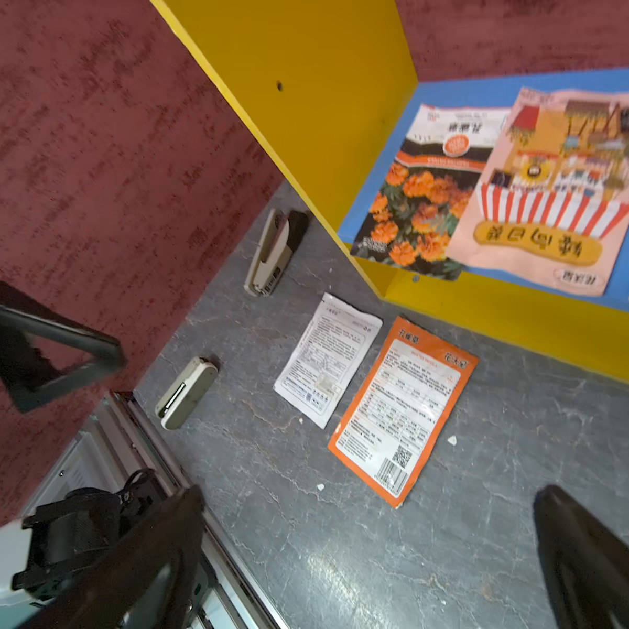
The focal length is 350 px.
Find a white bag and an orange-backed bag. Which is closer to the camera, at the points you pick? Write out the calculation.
White bag: pixel (329, 359), depth ≈ 46.7 cm
Orange-backed bag: pixel (405, 408), depth ≈ 39.7 cm
Depths: 39.7 < 46.7
Closer: orange-backed bag
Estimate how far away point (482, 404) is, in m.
0.37
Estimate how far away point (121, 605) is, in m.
0.07
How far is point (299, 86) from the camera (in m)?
0.28
